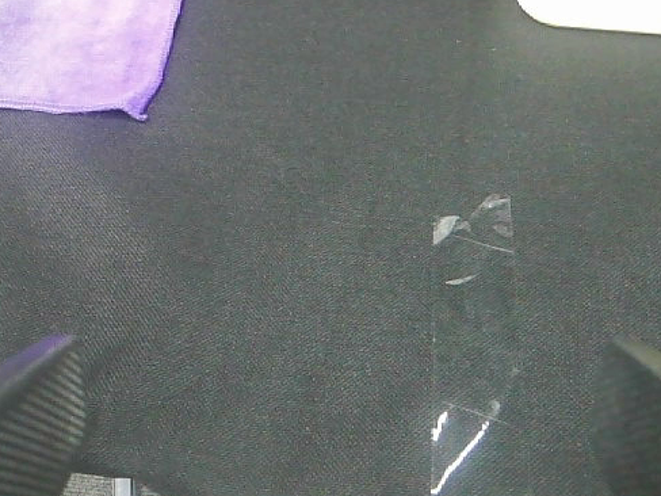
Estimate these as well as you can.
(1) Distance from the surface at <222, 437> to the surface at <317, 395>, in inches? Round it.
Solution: Around 2in
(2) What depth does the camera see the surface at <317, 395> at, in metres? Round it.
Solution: Around 0.34m
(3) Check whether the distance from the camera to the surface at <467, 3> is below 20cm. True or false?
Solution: False
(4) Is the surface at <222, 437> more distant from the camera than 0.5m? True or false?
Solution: False
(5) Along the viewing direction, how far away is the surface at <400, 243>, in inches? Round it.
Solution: Around 15in
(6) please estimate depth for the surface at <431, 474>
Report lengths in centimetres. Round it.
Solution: Around 32cm
